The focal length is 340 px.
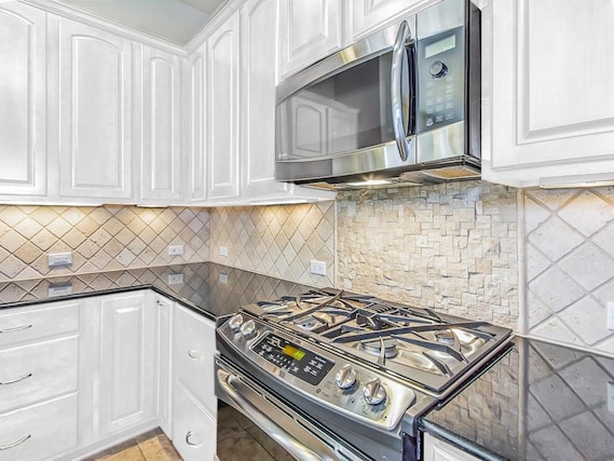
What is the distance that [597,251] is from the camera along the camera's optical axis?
984 mm

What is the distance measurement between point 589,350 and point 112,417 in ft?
7.10

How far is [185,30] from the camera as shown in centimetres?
211

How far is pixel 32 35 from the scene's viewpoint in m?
1.77

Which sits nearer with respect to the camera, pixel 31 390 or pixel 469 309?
pixel 469 309

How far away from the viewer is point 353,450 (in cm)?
80

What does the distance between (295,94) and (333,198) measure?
51 centimetres

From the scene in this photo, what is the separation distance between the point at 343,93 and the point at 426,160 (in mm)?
399

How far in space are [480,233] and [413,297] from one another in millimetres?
360

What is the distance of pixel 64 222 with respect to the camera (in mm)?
2139

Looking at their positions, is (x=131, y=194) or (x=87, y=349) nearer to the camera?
(x=87, y=349)

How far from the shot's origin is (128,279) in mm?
2115

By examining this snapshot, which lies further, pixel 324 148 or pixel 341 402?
pixel 324 148

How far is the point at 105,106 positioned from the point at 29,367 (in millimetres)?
1439

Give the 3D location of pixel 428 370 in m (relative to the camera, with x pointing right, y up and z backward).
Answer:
(0.29, -0.34, -0.83)

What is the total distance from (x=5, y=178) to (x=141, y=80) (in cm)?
93

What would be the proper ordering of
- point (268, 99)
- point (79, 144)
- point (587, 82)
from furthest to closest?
point (79, 144), point (268, 99), point (587, 82)

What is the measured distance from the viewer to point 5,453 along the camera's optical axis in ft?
5.14

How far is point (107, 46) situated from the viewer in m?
1.99

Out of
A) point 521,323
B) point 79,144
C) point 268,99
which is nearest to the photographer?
point 521,323

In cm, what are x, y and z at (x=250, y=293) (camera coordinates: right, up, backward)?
(-29, -32, -176)

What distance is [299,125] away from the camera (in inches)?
52.3

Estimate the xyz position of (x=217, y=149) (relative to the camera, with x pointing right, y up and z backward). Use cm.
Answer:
(-51, 46, -195)
